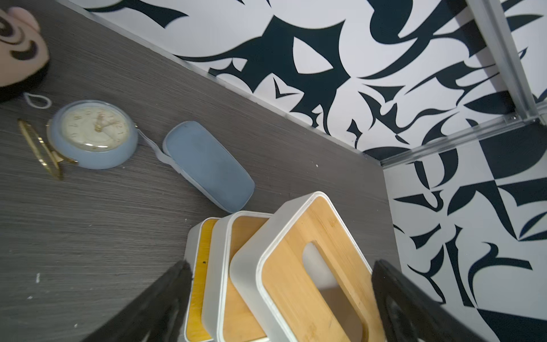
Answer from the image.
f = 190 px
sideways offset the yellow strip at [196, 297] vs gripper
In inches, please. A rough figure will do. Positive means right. -4
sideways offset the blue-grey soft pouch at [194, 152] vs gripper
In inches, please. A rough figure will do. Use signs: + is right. -6
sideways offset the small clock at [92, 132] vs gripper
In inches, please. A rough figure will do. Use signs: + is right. -9
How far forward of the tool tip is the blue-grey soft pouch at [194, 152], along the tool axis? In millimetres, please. 239
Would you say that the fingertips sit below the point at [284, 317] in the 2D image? no
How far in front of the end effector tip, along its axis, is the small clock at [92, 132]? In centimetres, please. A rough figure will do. 17
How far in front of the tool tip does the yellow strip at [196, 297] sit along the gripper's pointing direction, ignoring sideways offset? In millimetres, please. 72
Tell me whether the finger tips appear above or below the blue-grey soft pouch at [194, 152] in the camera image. below
